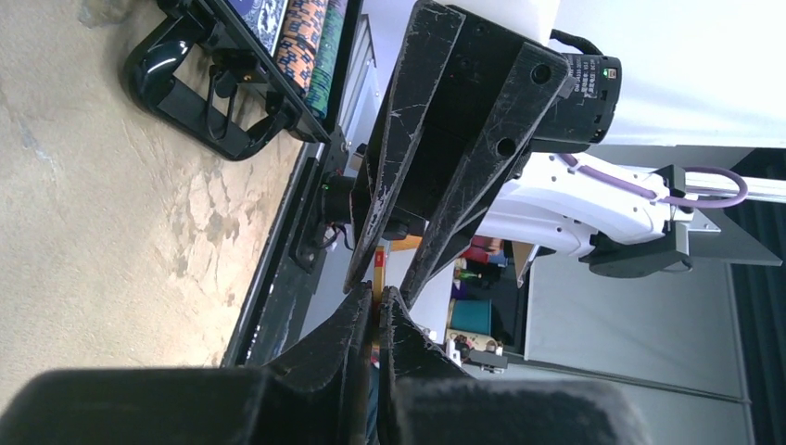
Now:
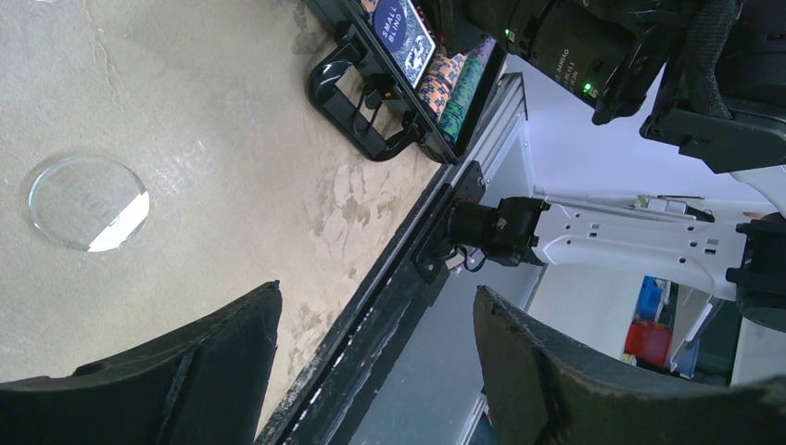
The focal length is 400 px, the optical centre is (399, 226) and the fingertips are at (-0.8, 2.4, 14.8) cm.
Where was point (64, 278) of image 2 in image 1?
out of view
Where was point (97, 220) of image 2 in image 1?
out of view
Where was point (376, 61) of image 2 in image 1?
[228, 35]
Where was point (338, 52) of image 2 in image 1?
[171, 26]
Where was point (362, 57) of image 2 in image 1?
[209, 30]
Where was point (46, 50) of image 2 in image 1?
out of view
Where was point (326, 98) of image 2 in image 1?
[161, 95]
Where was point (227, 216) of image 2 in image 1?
[34, 313]
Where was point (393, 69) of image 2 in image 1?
[253, 44]
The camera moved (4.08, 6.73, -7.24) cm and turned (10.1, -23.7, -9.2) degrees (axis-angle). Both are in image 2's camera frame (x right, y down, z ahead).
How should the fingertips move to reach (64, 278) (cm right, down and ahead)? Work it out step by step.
Match in image 1: out of view, so can't triangulate
Depth ~ 23.7 cm
Right of the camera ~ -20.2 cm
Down from the camera ~ 3.2 cm
From the fingertips = (right, down, depth) - fingertips = (-20.2, 3.2, 23.7) - (-0.8, 2.4, 14.8) = (-19.4, 0.8, 8.9) cm
Between the fingers? no
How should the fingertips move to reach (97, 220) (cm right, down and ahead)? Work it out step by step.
Match in image 1: out of view, so can't triangulate
Depth ~ 24.4 cm
Right of the camera ~ -18.7 cm
Down from the camera ~ -0.3 cm
From the fingertips = (right, down, depth) - fingertips = (-18.7, -0.3, 24.4) - (-0.8, 2.4, 14.8) = (-17.9, -2.7, 9.6) cm
Between the fingers? no
